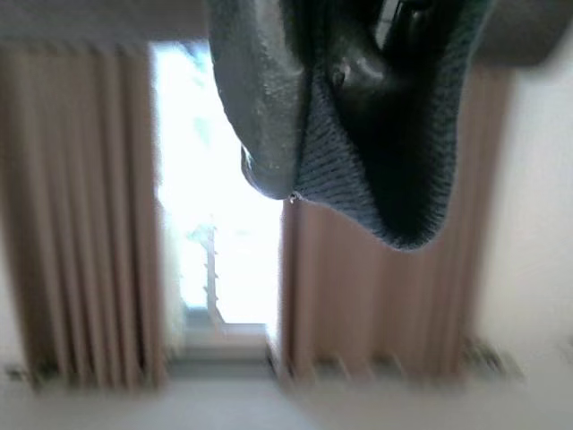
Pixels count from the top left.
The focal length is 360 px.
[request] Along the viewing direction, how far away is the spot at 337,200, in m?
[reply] 0.071 m.
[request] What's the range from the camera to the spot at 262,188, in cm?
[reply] 7.5 cm.
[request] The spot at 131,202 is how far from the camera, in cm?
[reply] 116.5 cm.
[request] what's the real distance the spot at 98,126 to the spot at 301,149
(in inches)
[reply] 46.7 in.
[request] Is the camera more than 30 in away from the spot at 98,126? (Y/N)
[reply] Y.
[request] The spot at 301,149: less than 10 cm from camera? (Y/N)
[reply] Y.
